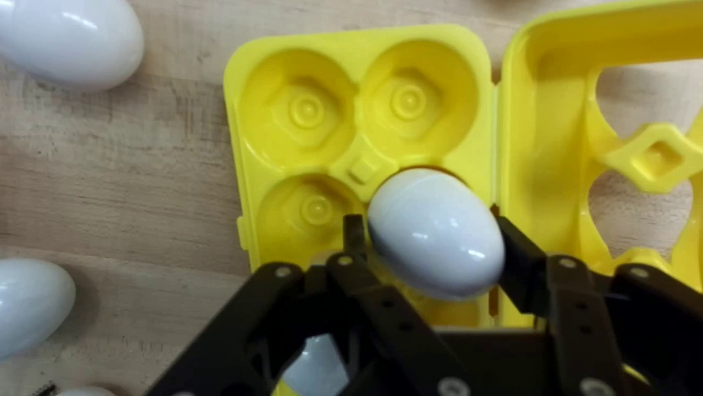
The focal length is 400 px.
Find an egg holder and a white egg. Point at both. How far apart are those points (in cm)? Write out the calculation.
Egg holder: pixel (360, 105), depth ~ 16.1 cm
White egg: pixel (433, 226), depth ~ 14.1 cm
Offset across the image ~ 5.3 cm
Depth offset = 16.1 - 14.1 = 2.0 cm
Total distance = sqrt(offset across the image**2 + depth offset**2) = sqrt(5.3**2 + 2.0**2) = 5.7 cm
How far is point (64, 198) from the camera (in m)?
0.197
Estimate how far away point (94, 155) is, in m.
0.192
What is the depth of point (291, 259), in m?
0.182
